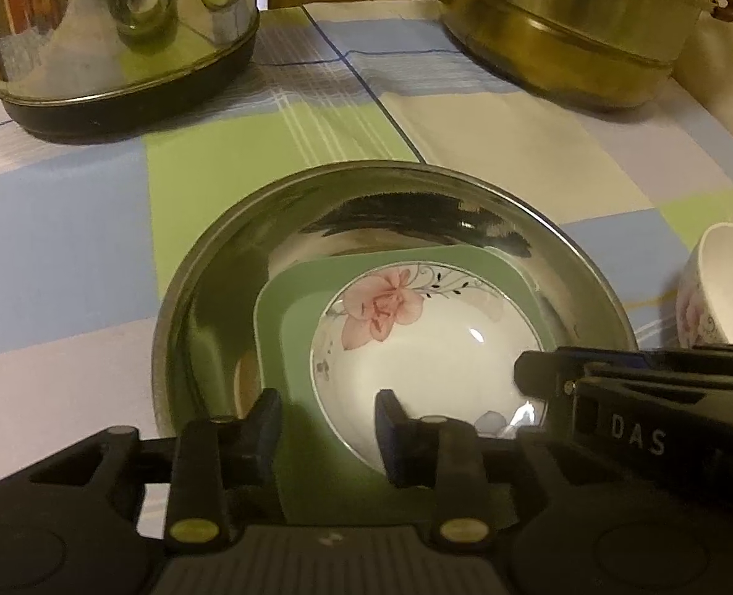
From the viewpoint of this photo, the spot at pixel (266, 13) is 0.40 m away.
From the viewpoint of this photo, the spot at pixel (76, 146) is 0.26 m away.
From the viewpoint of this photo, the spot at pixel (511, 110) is 0.34 m away.
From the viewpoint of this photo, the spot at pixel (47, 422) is 0.16 m away.
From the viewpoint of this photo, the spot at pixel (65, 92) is 0.22 m away.
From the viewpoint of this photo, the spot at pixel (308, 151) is 0.28 m away.
